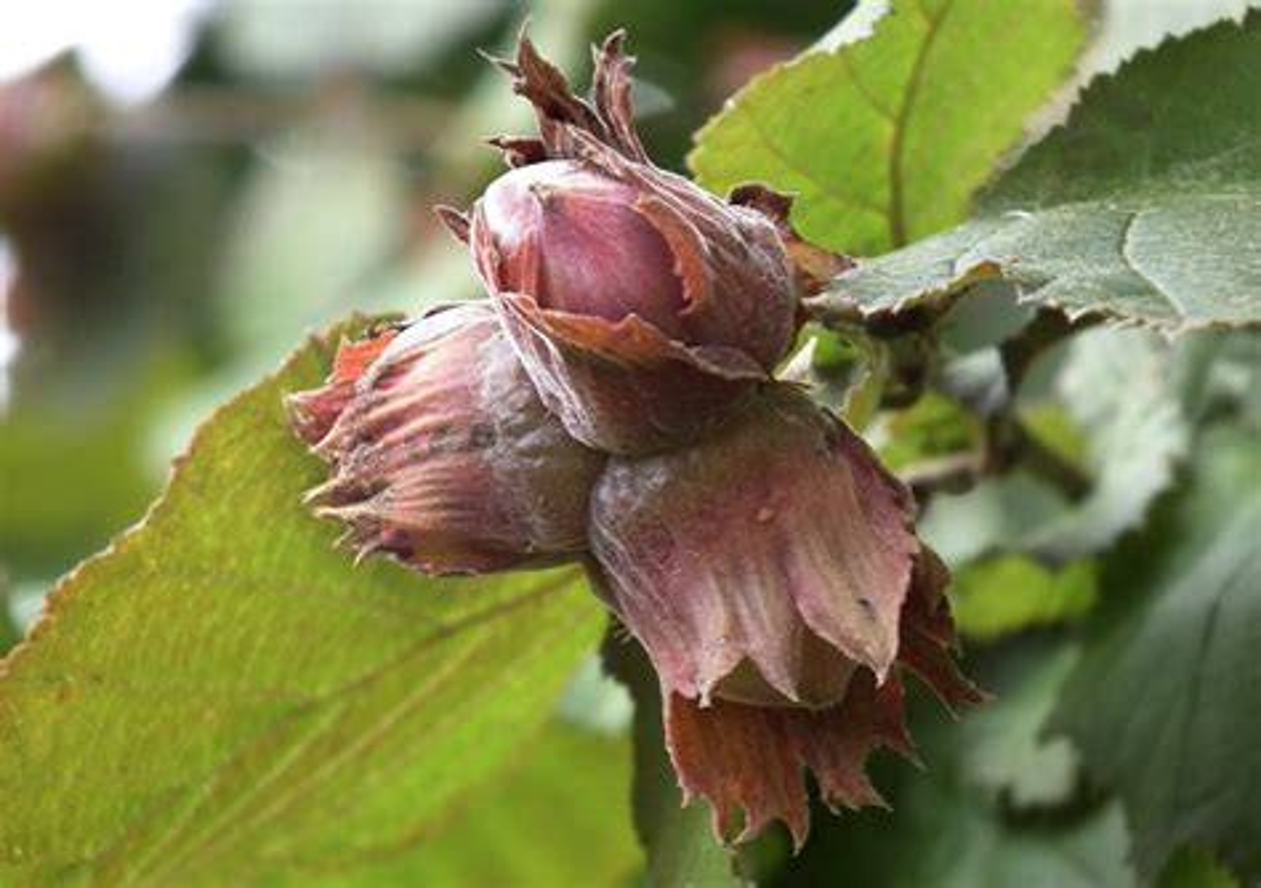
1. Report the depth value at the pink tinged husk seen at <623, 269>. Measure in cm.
24.2
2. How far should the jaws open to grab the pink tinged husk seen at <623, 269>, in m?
0.020
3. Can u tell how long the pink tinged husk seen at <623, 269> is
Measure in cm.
3.0
